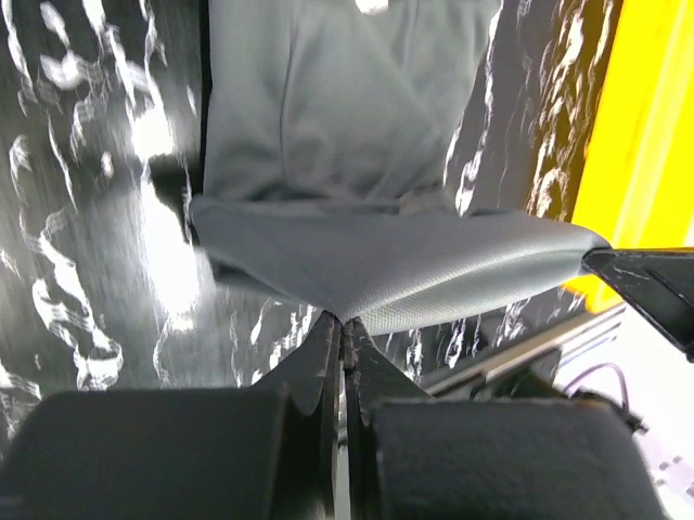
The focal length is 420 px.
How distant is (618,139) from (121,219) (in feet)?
1.639

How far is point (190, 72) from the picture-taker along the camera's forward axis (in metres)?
0.239

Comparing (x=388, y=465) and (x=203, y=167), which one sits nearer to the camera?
(x=388, y=465)

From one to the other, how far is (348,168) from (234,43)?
0.114m

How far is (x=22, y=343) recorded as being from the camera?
0.239m

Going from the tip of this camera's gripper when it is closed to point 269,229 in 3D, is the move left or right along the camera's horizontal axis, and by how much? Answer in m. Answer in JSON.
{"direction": "left", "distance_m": 0.042}

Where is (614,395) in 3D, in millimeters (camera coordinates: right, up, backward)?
(507, -252, -798)

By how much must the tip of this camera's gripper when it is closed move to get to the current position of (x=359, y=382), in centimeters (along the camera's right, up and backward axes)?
(0.4, -0.4, 6.7)

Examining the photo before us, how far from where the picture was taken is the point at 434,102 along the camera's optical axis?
344mm

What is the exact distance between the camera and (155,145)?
24.2 centimetres

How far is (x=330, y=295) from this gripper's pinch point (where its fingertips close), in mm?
9

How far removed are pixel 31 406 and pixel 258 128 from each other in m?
0.219

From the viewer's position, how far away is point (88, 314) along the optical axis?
25.3cm

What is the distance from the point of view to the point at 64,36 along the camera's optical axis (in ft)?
0.668

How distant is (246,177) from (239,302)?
3.67 inches

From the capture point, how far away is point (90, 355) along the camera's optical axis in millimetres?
262

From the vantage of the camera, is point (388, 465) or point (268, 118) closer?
point (388, 465)

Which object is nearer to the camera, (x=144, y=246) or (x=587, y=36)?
(x=144, y=246)

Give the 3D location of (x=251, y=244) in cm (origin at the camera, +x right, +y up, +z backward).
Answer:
(-5.2, 1.1, -22.6)

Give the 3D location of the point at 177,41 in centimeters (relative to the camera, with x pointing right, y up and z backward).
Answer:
(-9.4, 12.3, -23.1)

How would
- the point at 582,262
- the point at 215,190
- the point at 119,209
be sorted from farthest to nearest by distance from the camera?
the point at 582,262
the point at 215,190
the point at 119,209

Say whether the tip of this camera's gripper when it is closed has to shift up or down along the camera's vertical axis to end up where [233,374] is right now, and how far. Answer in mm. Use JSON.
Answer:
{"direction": "down", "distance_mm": 67}

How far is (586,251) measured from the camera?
0.285 m

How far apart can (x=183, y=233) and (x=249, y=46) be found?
12.0 centimetres

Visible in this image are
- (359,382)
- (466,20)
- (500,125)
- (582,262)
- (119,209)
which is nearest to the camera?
(359,382)

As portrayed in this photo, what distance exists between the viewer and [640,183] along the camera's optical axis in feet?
1.949

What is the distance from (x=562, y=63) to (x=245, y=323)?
396 millimetres
